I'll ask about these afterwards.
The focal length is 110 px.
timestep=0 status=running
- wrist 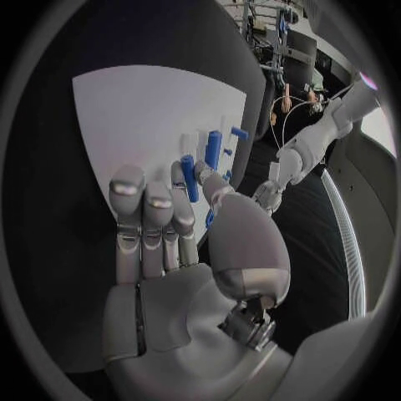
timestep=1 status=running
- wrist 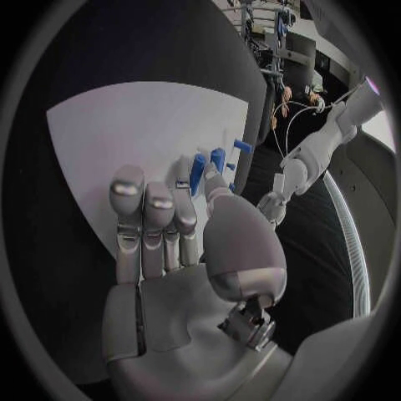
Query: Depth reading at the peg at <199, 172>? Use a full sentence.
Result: Along the camera's viewing axis, the peg at <199, 172> is 0.141 meters out.
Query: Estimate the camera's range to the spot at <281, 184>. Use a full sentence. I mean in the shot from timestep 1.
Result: From the look of it, the spot at <281, 184> is 0.322 meters from the camera.
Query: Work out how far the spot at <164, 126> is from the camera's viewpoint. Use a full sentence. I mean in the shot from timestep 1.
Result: Looking through the camera, the spot at <164, 126> is about 0.100 meters away.
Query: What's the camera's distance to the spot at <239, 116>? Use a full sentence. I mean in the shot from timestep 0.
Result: From the lens, the spot at <239, 116> is about 0.280 meters away.
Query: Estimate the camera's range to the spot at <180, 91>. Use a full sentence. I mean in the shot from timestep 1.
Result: From where the picture was taken, the spot at <180, 91> is about 0.096 meters away.
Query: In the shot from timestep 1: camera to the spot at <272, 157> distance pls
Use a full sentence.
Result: From the look of it, the spot at <272, 157> is 2.069 meters from the camera.
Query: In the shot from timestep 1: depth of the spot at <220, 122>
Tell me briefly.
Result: The depth of the spot at <220, 122> is 0.173 meters.
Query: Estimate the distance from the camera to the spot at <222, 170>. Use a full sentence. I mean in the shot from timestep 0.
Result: The distance between the lens and the spot at <222, 170> is 0.319 meters.
